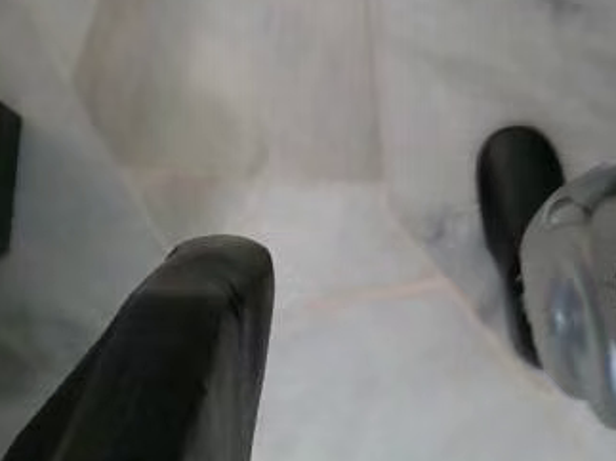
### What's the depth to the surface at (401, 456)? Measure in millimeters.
Roughly 630 millimeters from the viewpoint.

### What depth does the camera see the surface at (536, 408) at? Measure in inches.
It's about 23.9 inches away.

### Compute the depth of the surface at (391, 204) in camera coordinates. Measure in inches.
Estimated at 24.3 inches.

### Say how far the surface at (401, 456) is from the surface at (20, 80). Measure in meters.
Estimated: 0.441 meters.

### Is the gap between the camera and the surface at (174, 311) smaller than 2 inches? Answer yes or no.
No

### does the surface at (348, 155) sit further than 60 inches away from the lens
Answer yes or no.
No

